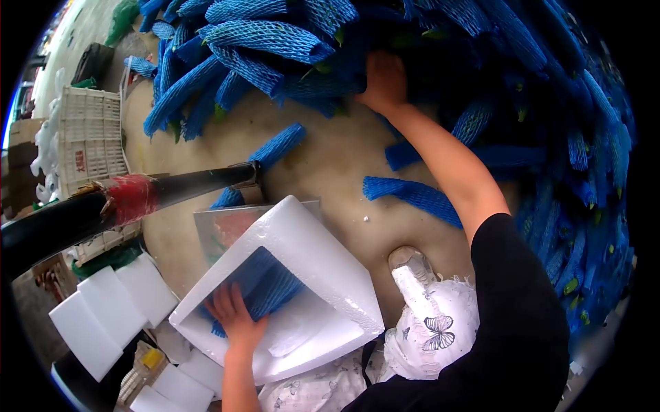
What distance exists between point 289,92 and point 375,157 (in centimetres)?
22.3

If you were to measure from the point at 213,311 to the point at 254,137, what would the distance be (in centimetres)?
38.2

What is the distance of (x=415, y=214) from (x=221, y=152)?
475 mm

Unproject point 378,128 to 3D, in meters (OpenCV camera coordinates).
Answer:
(0.123, -0.154, 0.431)

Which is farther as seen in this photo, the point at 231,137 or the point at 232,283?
the point at 231,137

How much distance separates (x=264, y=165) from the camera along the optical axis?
1.410 feet

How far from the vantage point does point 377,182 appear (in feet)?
1.407

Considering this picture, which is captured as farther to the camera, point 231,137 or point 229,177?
point 231,137

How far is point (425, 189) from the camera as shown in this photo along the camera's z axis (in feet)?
1.371

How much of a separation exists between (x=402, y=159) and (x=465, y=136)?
15.4 centimetres

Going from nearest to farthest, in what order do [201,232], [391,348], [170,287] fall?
[391,348], [201,232], [170,287]

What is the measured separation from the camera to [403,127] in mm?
307

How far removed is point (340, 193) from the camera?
458 mm

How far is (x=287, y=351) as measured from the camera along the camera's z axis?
0.310 m

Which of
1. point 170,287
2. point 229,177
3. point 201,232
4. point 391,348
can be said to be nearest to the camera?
point 391,348

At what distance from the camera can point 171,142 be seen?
459 mm

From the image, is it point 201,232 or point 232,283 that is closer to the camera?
point 232,283

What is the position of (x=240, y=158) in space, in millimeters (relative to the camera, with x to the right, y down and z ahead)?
(-191, -97, 467)

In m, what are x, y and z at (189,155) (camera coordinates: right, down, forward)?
(-0.344, -0.116, 0.468)

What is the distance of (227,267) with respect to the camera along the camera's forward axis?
0.242 meters

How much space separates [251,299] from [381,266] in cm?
31.1

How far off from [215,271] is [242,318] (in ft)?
0.463

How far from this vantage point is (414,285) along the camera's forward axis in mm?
249
